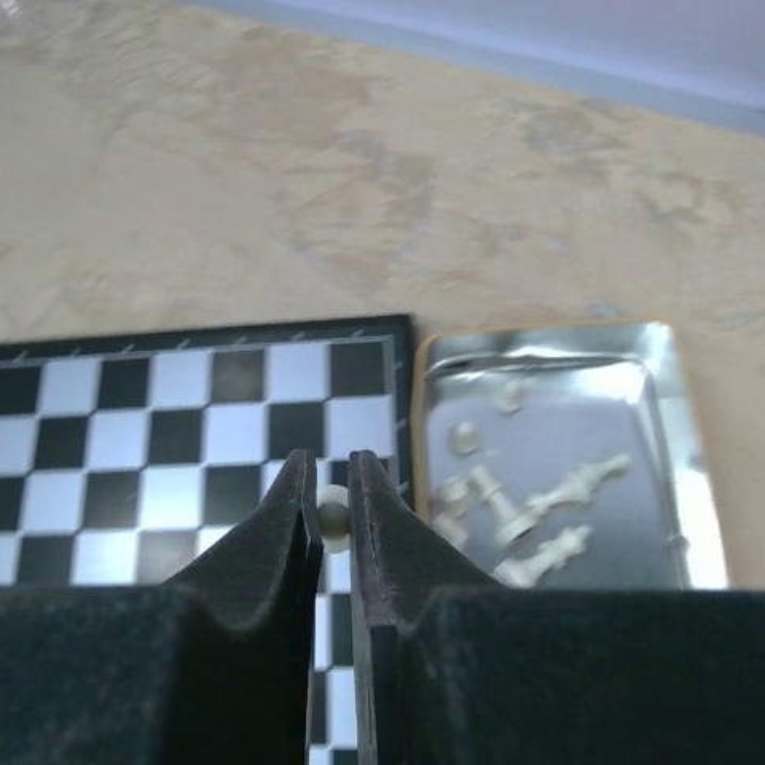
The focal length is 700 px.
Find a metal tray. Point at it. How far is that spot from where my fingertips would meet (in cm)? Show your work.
Where the fingertips would meet: pixel (333, 464), depth ≈ 15.0 cm
Metal tray: pixel (598, 373), depth ≈ 35.0 cm
Ahead = object depth - fingertip depth = 35.0 - 15.0 = 20.0 cm
Right of the fingertips ≈ 13.2 cm
Down from the fingertips ≈ -2.5 cm
Straight-line distance = √(ahead² + right² + down²) = √(20.0² + 13.2² + (-2.5)²) = 24.1 cm
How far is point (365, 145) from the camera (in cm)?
42.7
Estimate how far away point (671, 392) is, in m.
0.314
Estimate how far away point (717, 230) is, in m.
0.376
